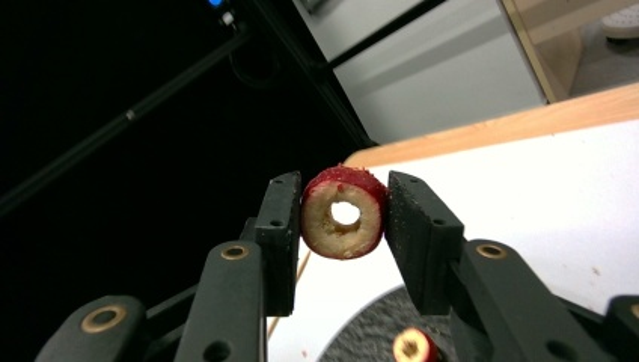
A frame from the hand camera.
- Estimate the camera's range to the spot at [449, 223]. Reply in plain English.
- 0.07m.
- Is the gap between the camera and the spot at [119, 39] smaller than 2m? Yes or no?
- Yes
- Answer this for the image: the spot at [445, 110] closer to the camera than the spot at [142, 46]? Yes or no?
- No
- I want to know how far the spot at [413, 196] is from the camera. Reply in plain English.
- Depth: 0.09m.
- I want to know how far the spot at [590, 68] is from the camera. Reply in plain English.
- 1.58m, roughly.
